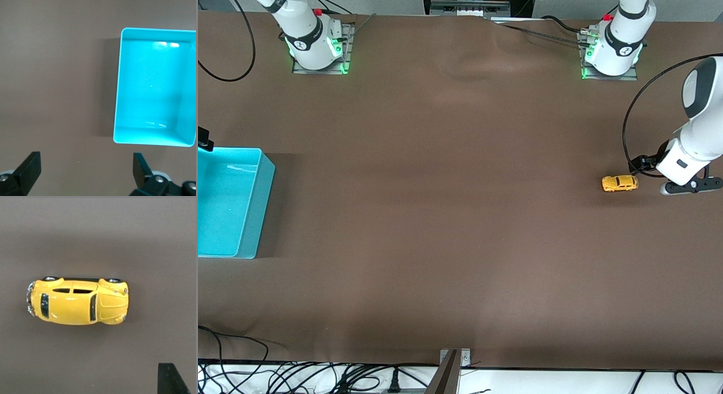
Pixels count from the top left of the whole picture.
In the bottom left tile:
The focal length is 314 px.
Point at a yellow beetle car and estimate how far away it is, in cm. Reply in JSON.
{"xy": [76, 300], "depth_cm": 31.5}
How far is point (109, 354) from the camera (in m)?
0.37
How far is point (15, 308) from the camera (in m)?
0.36
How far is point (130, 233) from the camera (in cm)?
33.3
